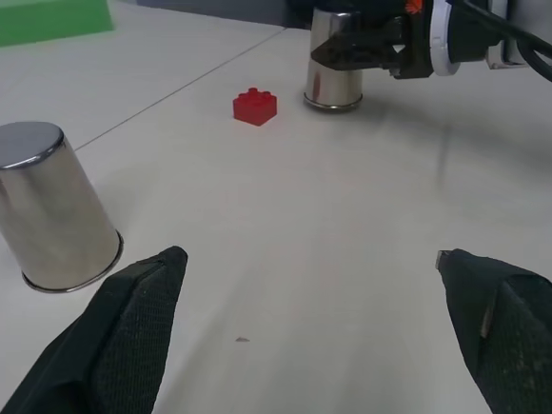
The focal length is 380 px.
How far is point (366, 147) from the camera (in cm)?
33.2
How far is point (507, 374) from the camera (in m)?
0.070
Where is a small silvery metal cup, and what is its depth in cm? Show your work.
Location: (37, 194)
Opposite edges: (2, 126), (86, 284)
Span in the image = √((86 − 2)² + (284 − 126)²) = 179 px
Real span ≈ 9.4 cm
Distance from the camera = focal length × real span / span in the image = 380 × 9.4 / 179 = 20.0 cm
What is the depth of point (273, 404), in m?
0.168
